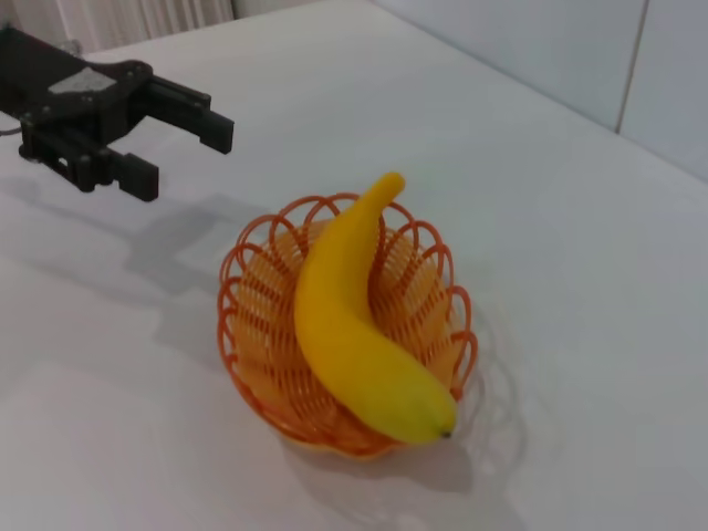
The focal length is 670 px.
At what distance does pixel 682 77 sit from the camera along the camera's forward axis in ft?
1.511

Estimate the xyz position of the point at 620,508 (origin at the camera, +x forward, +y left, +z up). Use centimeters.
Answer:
(28.5, -11.0, -10.2)

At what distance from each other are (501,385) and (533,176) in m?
0.202

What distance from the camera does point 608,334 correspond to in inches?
14.27

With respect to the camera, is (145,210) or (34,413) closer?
(34,413)

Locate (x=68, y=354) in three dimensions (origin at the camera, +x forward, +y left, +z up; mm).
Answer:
(373, 161, -49)

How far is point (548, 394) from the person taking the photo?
0.334 meters

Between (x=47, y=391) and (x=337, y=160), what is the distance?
266 mm

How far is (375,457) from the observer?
310 mm

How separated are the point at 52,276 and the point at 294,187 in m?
0.173

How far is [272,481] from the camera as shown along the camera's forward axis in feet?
0.998

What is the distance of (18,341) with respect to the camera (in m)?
0.383

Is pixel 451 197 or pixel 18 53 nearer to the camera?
pixel 18 53

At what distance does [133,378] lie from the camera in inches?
14.04

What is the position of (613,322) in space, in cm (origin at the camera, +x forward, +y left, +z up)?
(37.0, -13.9, -3.1)

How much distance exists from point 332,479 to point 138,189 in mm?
163

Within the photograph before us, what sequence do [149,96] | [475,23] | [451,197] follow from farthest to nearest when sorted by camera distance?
[475,23] > [451,197] > [149,96]

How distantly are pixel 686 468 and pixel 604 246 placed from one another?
15.9cm

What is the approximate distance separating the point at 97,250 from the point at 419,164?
0.238m

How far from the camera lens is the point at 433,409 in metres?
0.269

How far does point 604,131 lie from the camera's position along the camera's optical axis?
532mm

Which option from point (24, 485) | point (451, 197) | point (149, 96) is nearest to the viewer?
point (24, 485)
